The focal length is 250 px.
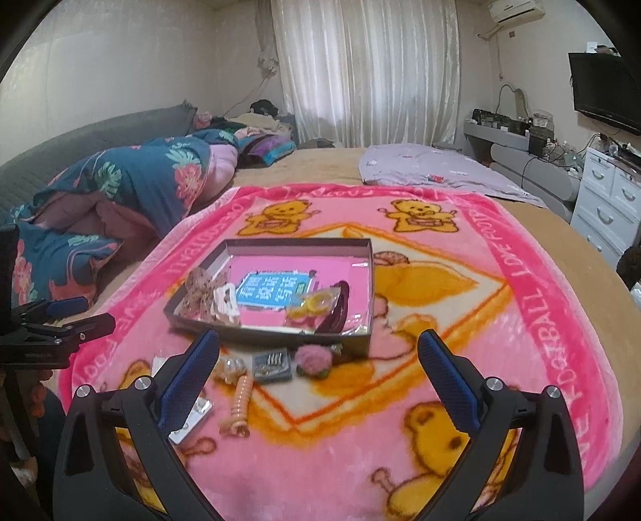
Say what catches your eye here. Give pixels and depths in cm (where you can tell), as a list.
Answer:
- dark clip (341, 310): 32.4 cm
- small bagged card (272, 362): 25.9 cm
- spiral hair tie (240, 403)
- pink pompom (315, 358): 25.3 cm

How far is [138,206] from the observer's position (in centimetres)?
50.0

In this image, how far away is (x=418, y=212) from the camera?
0.603 metres

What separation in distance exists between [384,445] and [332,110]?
284.1 centimetres

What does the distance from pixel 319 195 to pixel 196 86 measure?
7.518ft

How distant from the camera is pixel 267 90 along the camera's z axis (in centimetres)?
226.7

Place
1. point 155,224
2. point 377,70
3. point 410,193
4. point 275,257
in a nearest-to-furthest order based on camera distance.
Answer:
1. point 275,257
2. point 155,224
3. point 410,193
4. point 377,70

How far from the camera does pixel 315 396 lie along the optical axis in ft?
0.775

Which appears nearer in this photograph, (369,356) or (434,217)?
(369,356)

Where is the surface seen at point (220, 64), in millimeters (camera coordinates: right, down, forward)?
(-1158, -2347, 2025)

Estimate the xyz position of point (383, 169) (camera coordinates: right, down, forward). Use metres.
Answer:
(0.275, -0.393, 0.954)

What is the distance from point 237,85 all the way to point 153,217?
2.618 meters

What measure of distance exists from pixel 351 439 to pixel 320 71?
2.953 meters

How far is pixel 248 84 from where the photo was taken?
220.6 cm

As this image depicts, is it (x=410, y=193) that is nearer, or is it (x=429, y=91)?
(x=410, y=193)

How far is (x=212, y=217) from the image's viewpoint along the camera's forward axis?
0.676 metres

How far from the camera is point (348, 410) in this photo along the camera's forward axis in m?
0.218

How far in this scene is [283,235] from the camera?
553 mm
